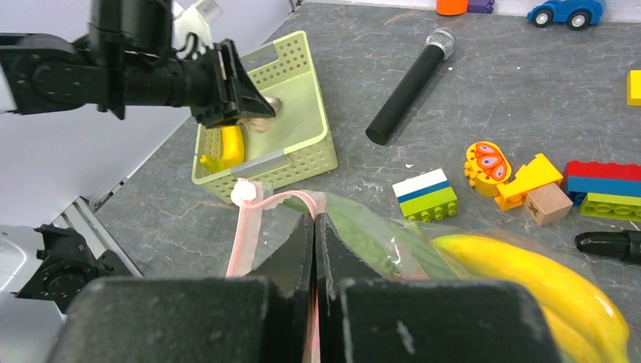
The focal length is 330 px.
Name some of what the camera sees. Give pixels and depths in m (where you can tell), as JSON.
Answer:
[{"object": "pink zipper", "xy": [244, 235]}, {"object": "banana", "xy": [529, 273], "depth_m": 0.285}]

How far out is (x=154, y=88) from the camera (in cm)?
36.0

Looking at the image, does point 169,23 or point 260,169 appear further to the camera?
point 260,169

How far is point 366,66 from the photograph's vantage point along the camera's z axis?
61.0cm

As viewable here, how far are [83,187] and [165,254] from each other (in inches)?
12.84

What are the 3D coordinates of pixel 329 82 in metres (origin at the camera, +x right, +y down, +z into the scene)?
(0.020, -0.191, 0.622)

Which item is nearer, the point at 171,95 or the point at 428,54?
the point at 171,95

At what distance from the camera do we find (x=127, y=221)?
1.954 feet

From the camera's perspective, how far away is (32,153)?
602 millimetres

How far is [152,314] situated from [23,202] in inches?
31.75

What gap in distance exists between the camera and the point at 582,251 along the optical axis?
1.051 feet

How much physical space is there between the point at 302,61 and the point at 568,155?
462 millimetres

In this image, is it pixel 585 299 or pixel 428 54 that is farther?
pixel 428 54

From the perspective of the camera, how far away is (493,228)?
0.373m

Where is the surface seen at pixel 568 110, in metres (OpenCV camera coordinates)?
(0.327, -0.095, 0.424)

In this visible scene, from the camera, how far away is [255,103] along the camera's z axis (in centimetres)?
45.8

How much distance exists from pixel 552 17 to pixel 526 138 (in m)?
0.234

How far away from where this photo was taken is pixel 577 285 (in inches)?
10.61
